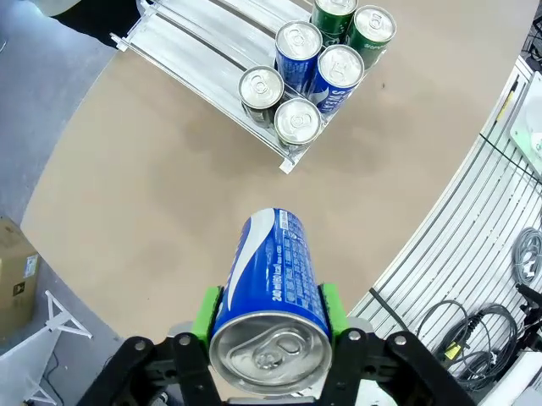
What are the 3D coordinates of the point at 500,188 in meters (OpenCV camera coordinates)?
(0.539, -0.039, 0.575)

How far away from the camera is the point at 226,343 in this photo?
108mm

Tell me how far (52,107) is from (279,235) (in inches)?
70.95

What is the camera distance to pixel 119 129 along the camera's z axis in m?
0.46

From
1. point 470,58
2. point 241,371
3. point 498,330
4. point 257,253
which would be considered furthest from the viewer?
point 498,330

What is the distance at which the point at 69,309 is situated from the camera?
1.42 meters

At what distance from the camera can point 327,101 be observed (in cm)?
36.2

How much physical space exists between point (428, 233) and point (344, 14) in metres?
0.48

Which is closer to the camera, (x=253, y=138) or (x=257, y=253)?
(x=257, y=253)

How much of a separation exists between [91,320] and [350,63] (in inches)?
68.99

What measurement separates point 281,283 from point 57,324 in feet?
5.66

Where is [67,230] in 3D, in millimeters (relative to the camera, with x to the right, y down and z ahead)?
(-380, 48, 476)

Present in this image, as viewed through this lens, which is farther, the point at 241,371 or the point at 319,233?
the point at 319,233

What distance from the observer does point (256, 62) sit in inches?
17.19

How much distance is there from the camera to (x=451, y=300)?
0.59 metres

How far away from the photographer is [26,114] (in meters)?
1.35

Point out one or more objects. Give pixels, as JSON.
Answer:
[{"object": "clear three-lane dispenser", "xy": [191, 50]}]

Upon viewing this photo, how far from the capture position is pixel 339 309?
0.410 feet
